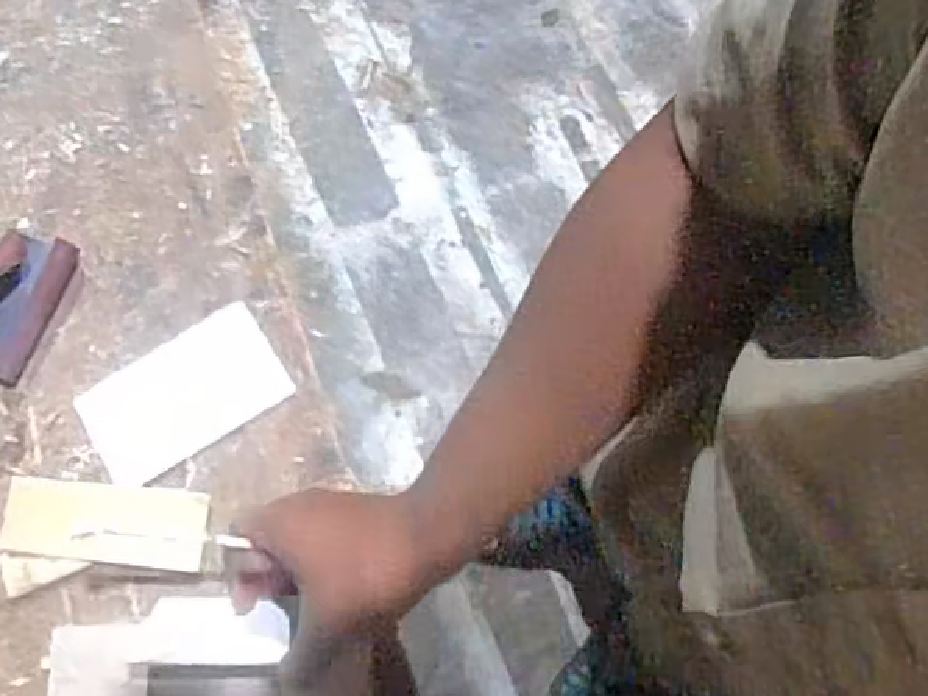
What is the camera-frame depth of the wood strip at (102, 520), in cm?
56.4
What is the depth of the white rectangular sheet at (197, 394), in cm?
59.3
